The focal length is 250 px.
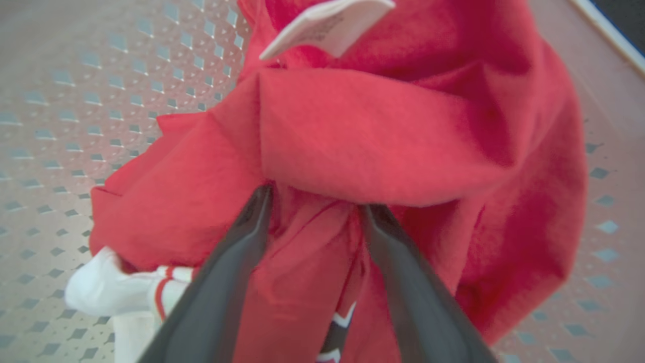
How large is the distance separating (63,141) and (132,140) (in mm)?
33

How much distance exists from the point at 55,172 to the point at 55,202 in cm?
2.0

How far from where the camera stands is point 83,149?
0.123 m

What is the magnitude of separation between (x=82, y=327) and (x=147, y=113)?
0.131 m

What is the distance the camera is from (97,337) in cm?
13.7

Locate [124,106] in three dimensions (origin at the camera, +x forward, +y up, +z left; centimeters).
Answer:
(12.3, 3.5, 10.3)

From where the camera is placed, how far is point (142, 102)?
129 millimetres

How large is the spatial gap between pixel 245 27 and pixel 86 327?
19.9 centimetres

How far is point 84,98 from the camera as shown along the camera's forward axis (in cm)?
10.6

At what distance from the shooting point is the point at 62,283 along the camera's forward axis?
134 millimetres

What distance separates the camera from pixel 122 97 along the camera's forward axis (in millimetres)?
119

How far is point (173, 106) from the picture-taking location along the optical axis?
145 millimetres

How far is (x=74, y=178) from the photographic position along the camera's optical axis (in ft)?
0.420

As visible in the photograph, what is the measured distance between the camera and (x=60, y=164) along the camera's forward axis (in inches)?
4.62

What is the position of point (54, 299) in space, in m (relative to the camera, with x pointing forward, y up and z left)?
(0.127, -0.071, 0.151)

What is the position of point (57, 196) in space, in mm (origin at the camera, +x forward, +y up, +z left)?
(125, -12, 143)

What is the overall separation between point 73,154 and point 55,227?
4.7cm
